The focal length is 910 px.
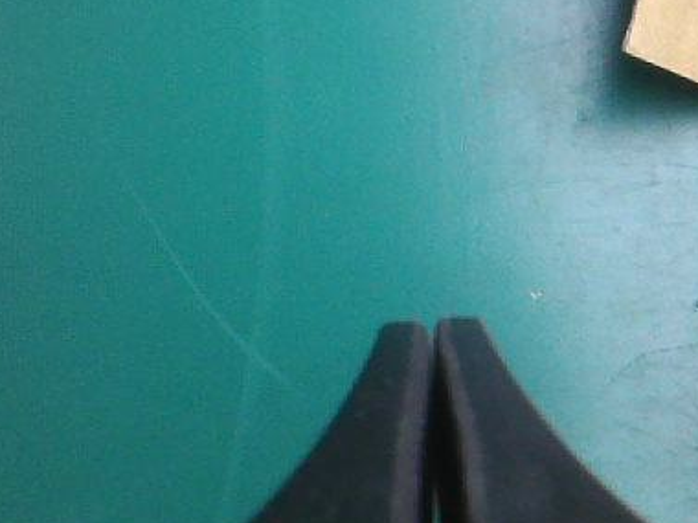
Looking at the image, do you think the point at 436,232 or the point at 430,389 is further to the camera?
the point at 436,232

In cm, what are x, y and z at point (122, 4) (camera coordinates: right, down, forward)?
(-9.0, -10.2, 36.1)

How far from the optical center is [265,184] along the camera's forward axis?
0.35m

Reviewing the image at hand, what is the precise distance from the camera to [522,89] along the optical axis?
0.33m

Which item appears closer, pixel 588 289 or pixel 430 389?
pixel 430 389

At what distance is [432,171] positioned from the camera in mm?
337

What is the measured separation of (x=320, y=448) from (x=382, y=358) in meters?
0.02

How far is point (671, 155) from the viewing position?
32.1 centimetres

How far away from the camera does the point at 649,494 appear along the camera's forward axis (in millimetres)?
321

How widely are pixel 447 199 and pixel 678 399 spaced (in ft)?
0.35

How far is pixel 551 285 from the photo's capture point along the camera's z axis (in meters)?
0.33

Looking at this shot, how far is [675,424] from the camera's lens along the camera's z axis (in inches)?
12.59

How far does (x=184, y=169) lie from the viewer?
0.35 metres

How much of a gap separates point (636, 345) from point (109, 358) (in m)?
0.19

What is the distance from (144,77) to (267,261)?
0.09m

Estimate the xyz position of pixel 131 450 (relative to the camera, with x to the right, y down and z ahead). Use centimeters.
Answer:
(-7.9, 6.8, 35.5)

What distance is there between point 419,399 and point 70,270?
0.943 ft

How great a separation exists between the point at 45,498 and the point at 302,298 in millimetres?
119

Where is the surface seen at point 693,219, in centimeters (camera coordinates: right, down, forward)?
(12.4, -1.5, 32.0)

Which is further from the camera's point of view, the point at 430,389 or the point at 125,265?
the point at 125,265

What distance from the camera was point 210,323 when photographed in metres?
0.35
